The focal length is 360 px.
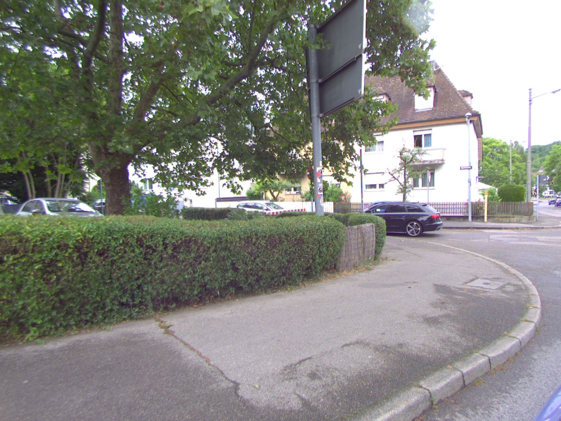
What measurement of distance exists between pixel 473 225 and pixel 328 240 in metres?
15.9

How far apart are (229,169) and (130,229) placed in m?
8.28

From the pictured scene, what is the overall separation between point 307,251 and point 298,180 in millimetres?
6008

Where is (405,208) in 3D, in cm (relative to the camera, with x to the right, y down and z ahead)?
(546, -6, 1537)

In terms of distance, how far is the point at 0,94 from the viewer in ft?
21.3

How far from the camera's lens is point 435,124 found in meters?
25.3

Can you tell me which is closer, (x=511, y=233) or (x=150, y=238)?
(x=150, y=238)

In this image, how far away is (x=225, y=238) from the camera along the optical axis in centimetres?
457

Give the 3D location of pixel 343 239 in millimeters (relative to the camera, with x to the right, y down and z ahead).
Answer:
(1142, 498, 6375)

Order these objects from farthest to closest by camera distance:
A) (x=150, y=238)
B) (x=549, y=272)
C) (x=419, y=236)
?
(x=419, y=236) → (x=549, y=272) → (x=150, y=238)

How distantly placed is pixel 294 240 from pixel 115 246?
2.52 m

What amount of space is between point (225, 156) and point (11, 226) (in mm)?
5125

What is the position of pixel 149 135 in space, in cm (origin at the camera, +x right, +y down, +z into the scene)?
(-295, -164, 807)

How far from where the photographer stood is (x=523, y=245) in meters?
11.6

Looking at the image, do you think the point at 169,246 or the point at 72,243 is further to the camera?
the point at 169,246

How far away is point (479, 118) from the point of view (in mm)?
24541

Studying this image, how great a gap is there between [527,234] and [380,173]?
13.7 meters

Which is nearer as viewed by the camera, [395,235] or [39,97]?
[39,97]

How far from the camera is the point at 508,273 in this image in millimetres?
7032

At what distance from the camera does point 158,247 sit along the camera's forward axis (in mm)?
3968

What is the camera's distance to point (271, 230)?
4933mm

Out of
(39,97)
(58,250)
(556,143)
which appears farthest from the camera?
(556,143)

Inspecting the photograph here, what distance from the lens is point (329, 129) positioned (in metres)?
9.37
